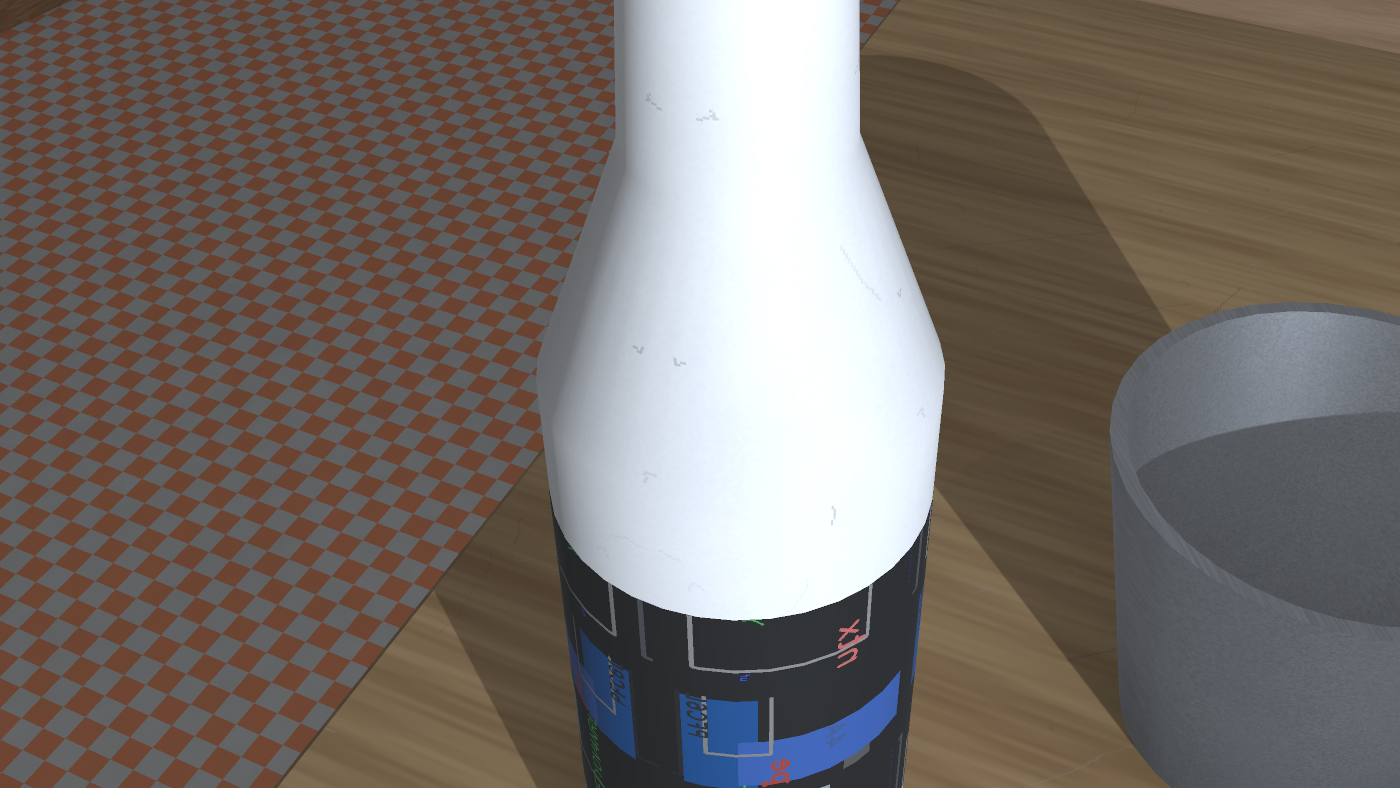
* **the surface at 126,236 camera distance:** 2.03 m.
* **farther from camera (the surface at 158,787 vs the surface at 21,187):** The surface at 21,187.
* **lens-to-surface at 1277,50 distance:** 0.56 m.
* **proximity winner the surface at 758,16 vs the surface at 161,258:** The surface at 758,16.
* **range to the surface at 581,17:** 2.40 m.
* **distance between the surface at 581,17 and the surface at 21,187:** 0.81 m.
